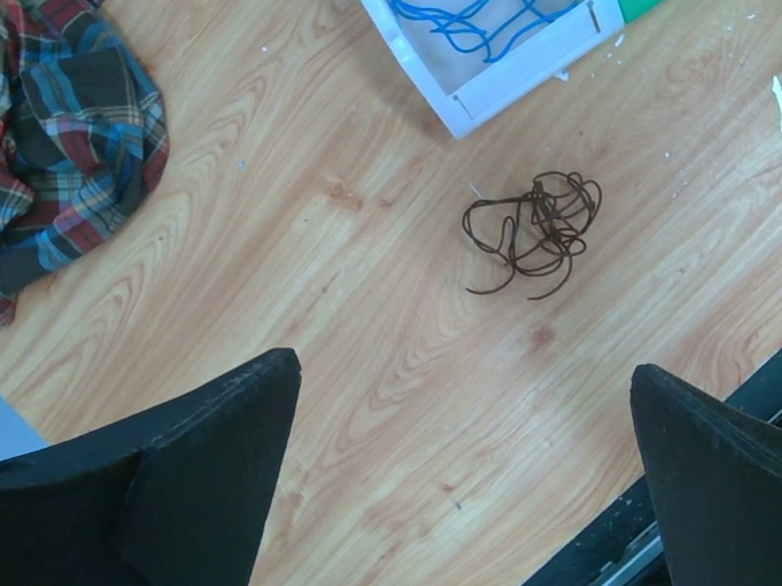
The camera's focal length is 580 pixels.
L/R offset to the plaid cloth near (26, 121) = left 324 mm
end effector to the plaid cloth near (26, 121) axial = 276 mm
